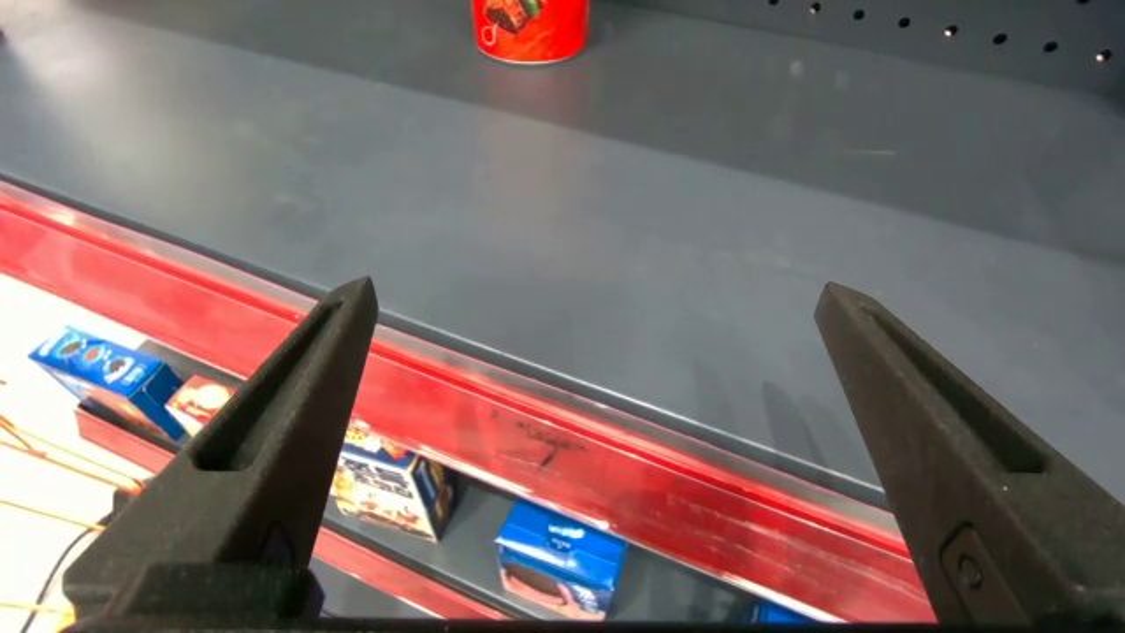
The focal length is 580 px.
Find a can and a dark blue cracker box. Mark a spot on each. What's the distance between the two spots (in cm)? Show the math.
Can: at (529, 29), depth ≈ 28.3 cm
Dark blue cracker box: at (559, 556), depth ≈ 39.5 cm
Gap across the image ≈ 30.7 cm
Depth gap = 39.5 - 28.3 = 11.2 cm
Straight-line distance = √(gap across the image² + depth gap²) = √(30.7² + 11.2²) = 32.7 cm
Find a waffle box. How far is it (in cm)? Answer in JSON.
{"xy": [392, 489], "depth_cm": 44.1}
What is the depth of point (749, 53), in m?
0.295
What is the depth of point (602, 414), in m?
0.168
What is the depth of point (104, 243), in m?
0.212
